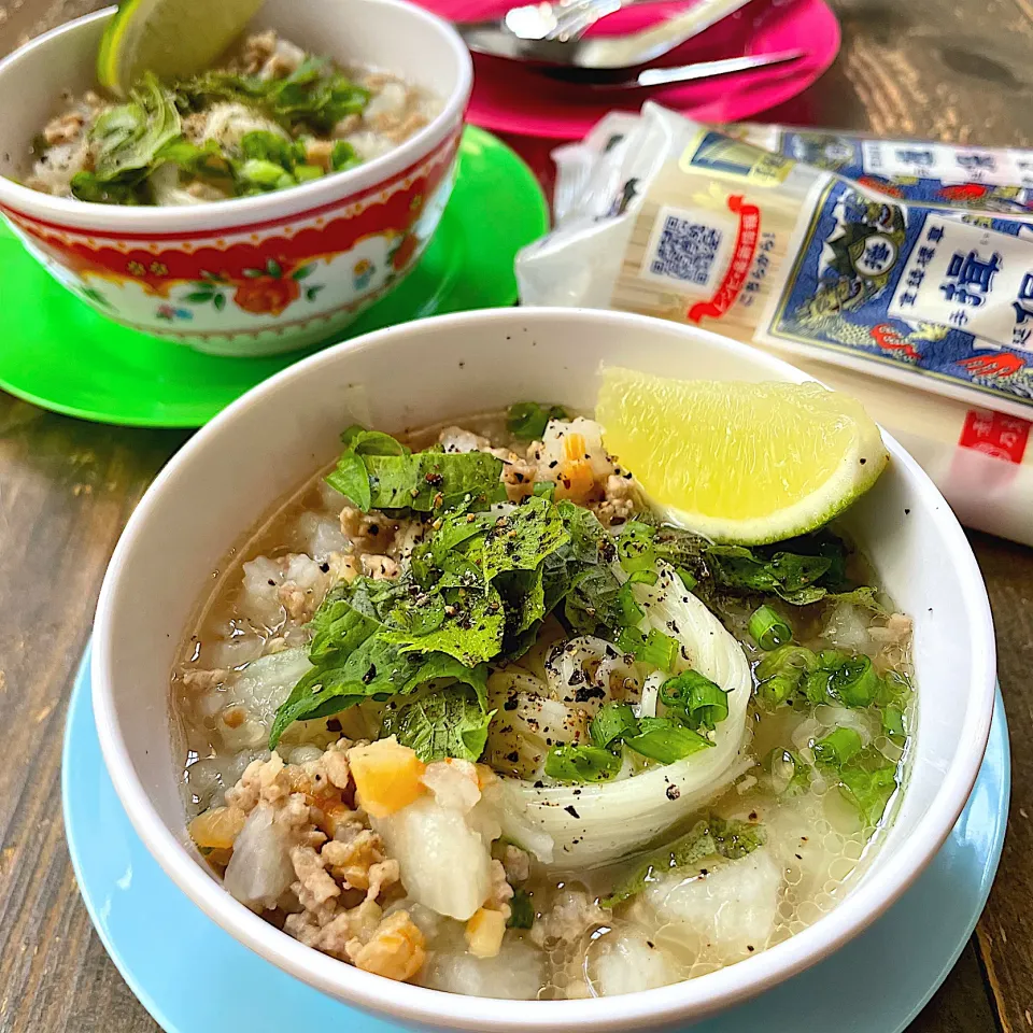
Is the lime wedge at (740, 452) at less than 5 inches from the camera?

no

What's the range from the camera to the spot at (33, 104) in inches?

12.3 inches

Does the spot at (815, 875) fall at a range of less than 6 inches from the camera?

no

